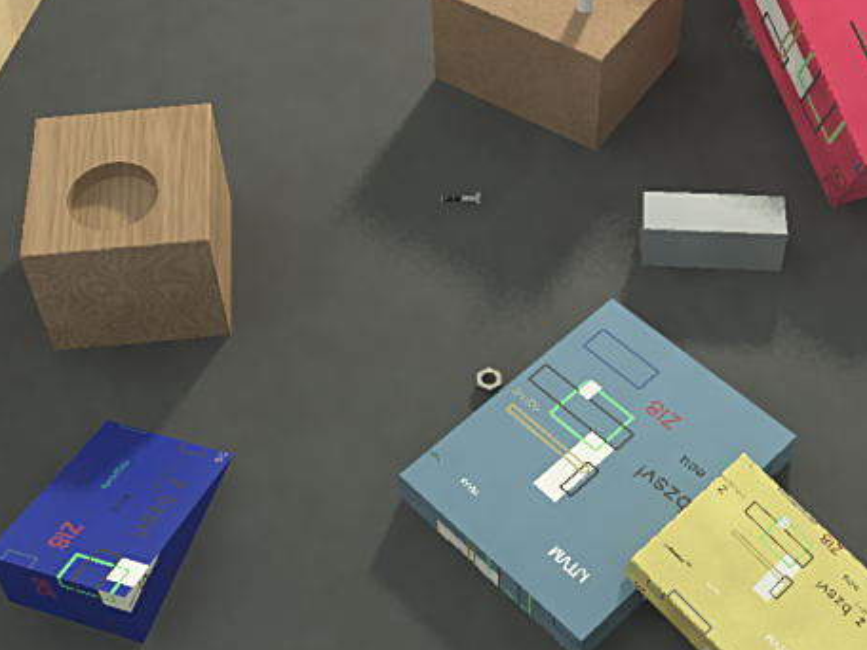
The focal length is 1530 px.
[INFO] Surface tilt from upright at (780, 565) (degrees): 78 degrees
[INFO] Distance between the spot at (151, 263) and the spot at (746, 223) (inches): 9.9 inches
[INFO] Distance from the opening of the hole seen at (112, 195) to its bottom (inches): 0.4 inches
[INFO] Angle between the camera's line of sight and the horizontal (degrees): 53 degrees
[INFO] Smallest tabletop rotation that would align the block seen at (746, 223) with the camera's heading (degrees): 82 degrees
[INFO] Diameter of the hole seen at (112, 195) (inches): 1.5 inches
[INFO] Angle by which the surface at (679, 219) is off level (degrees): 1 degree
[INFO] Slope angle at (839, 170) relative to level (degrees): 90 degrees
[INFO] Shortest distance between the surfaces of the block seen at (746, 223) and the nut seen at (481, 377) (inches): 3.4 inches
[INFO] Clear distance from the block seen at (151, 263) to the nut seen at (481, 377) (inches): 4.3 inches
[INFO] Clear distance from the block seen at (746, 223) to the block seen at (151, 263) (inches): 7.1 inches
